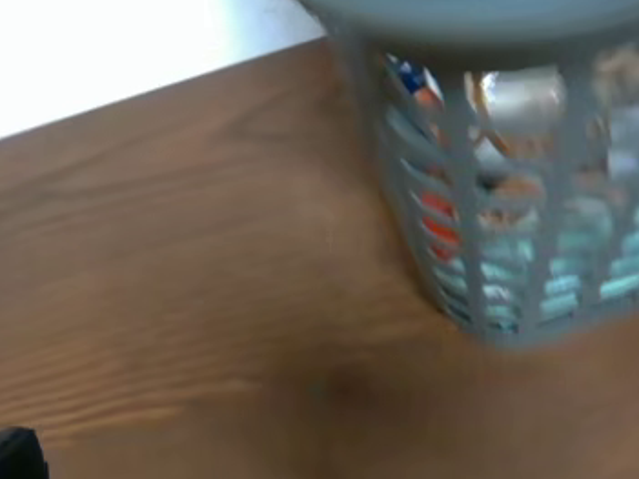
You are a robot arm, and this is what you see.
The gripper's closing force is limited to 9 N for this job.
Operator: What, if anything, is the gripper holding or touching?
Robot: The gripper does not appear to be holding or touching anything.
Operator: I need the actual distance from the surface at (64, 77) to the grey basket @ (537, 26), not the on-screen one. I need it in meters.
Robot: 0.540 meters
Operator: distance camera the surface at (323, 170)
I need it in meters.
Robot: The surface at (323, 170) sits about 0.496 meters away.
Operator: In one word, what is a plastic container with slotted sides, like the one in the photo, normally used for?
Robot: Storage
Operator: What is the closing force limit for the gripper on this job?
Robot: 9 N
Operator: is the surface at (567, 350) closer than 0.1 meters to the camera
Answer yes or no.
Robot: No.
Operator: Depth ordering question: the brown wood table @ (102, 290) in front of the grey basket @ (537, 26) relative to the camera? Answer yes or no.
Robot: No.
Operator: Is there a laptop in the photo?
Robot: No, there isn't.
